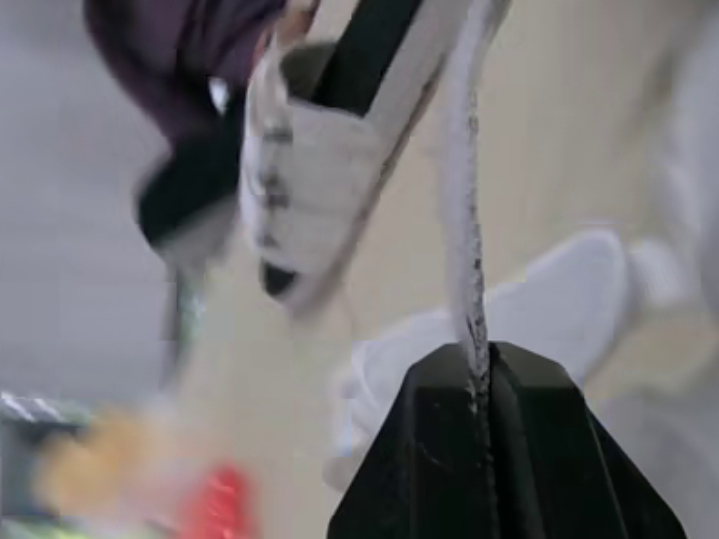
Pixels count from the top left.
Please tell me the depth of pixel (x=304, y=79) as seen from the camera.
382 mm
Tell me if pixel (x=670, y=430) is beyond 60 mm from the camera. True or false?
true
What is the distance between the camera and pixel (x=277, y=146)?
352 mm
Where along the depth axis is pixel (x=632, y=477), counting from the camera?
67 mm
Tell me the distance from the viewpoint to pixel (x=647, y=113).
169 mm
Distance between pixel (x=570, y=505) and pixel (x=304, y=79) please
347 mm
Range to pixel (x=570, y=505)?
60 mm
Straight-line distance, pixel (x=632, y=477) to pixel (x=647, y=113)?
125 mm
